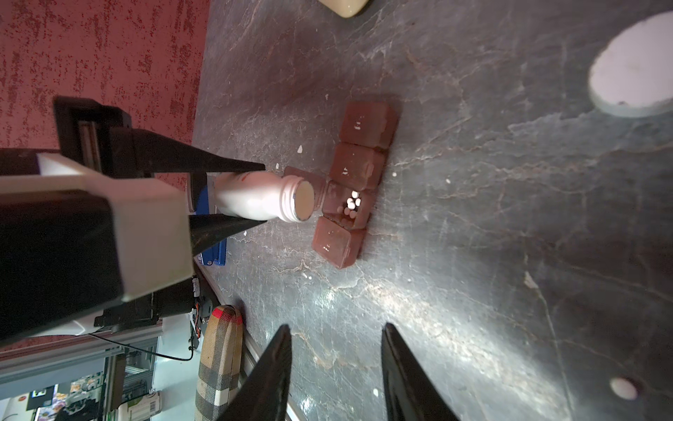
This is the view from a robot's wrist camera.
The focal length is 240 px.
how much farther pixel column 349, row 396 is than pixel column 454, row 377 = 53 millimeters
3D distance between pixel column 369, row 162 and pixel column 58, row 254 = 146 millimeters
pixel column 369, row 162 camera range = 163 millimeters
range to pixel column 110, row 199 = 66 millimeters
